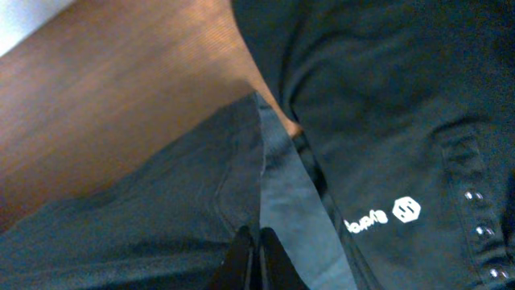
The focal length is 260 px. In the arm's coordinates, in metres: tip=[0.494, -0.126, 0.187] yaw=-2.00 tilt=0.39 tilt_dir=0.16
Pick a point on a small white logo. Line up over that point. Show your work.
Small white logo: pixel (406, 206)
Going straight down, the gripper lands at: (294, 159)
Offset right in the picture ~ 0.109 m
Offset up in the picture ~ -0.040 m
Picture right, in the arm's axes = (cos(yaw), sin(yaw)) = (cos(-2.00), sin(-2.00)) = (-0.416, -0.909)
Picture up, in the arm's axes = (-sin(yaw), cos(yaw)) = (0.909, -0.416)
Move = offset right * picture right + offset up * picture up = 0.109 * (-0.416, -0.909) + (-0.040) * (0.909, -0.416) = (-0.082, -0.082) m
Goal = tip + move = (0.494, -0.126) + (-0.082, -0.082) = (0.412, -0.208) m
Distance to move = sqrt((-0.082)**2 + (-0.082)**2) = 0.116 m
Lined up to begin with (within 0.02 m)? 0.116 >= 0.02, so no
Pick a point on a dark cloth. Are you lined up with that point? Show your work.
Dark cloth: pixel (389, 72)
Going straight down, the gripper lands at: (294, 159)
Offset right in the picture ~ 0.084 m
Offset up in the picture ~ 0.087 m
Picture right, in the arm's axes = (cos(yaw), sin(yaw)) = (cos(-2.00), sin(-2.00)) = (-0.416, -0.909)
Picture up, in the arm's axes = (-sin(yaw), cos(yaw)) = (0.909, -0.416)
Move = offset right * picture right + offset up * picture up = 0.084 * (-0.416, -0.909) + 0.087 * (0.909, -0.416) = (0.044, -0.113) m
Goal = tip + move = (0.494, -0.126) + (0.044, -0.113) = (0.538, -0.239) m
Distance to move = sqrt(0.044**2 + (-0.113)**2) = 0.121 m
Lined up (within 0.02 m)? 0.121 >= 0.02, so no
